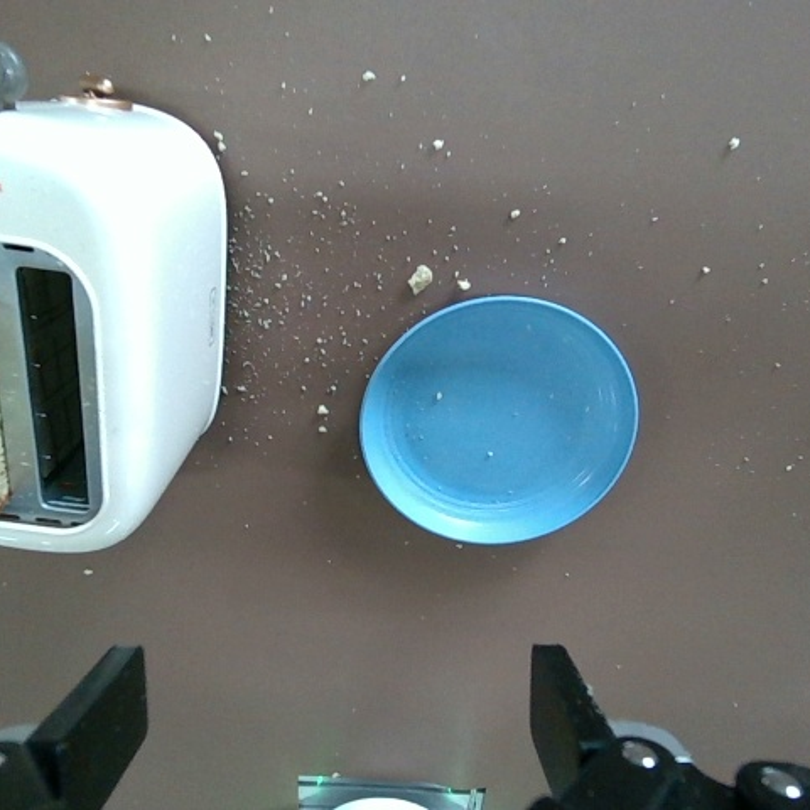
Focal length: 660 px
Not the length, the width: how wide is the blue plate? Around 7.7 in
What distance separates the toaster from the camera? Around 10.8 in
